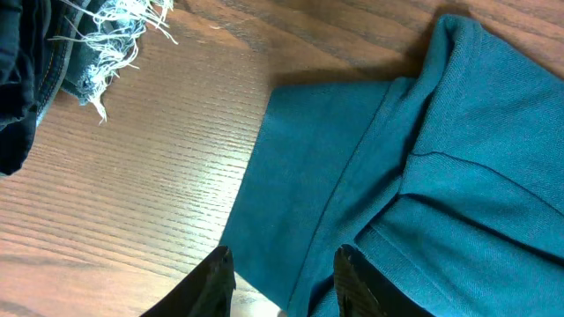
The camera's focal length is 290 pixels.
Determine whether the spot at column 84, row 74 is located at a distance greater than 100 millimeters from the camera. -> Yep
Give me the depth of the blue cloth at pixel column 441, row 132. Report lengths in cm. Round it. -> 19 centimeters
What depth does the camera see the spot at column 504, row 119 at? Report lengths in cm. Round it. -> 19 centimeters
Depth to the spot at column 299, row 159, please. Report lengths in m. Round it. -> 0.20 meters
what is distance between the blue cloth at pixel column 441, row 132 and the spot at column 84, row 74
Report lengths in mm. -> 225 millimeters
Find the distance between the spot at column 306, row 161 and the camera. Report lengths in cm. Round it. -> 20 centimeters
